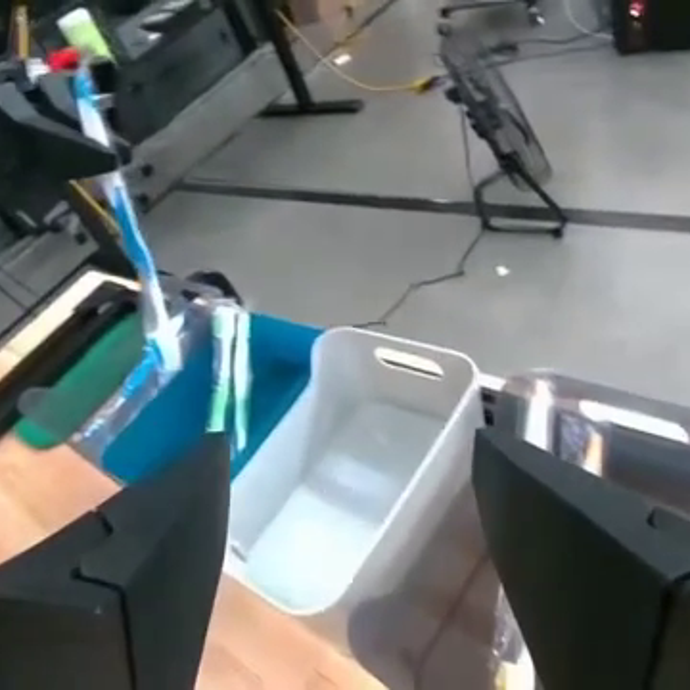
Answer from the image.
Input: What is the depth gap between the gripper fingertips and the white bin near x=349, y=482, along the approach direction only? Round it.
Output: about 0.31 meters
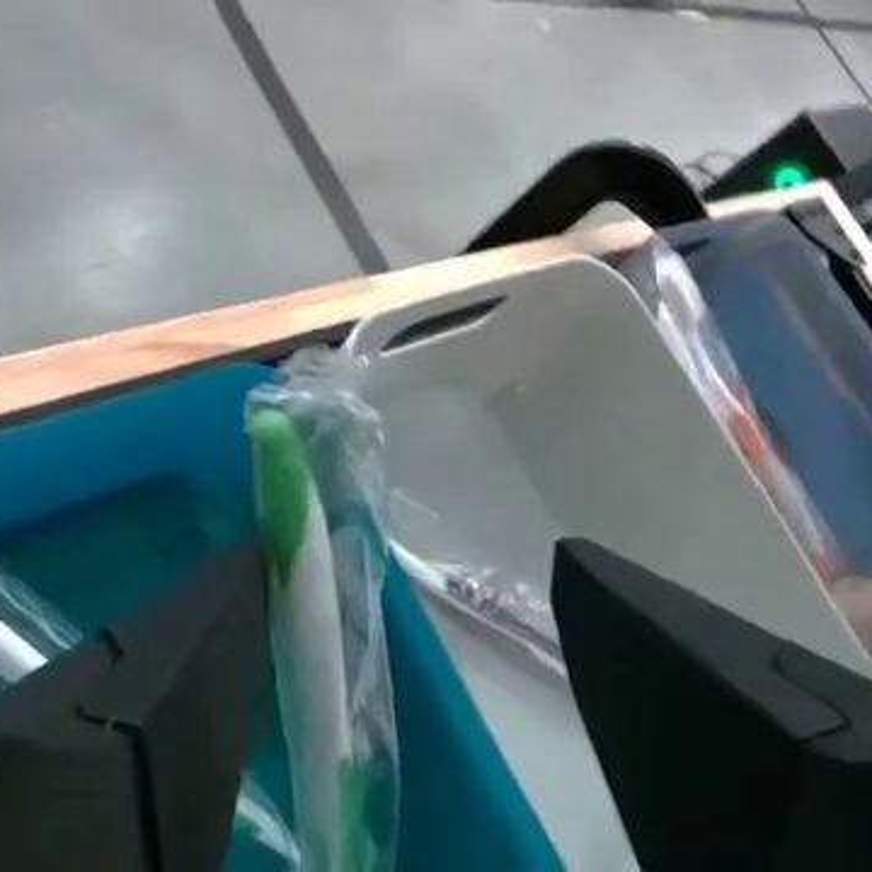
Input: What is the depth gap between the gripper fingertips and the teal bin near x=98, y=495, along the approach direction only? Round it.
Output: about 0.10 meters
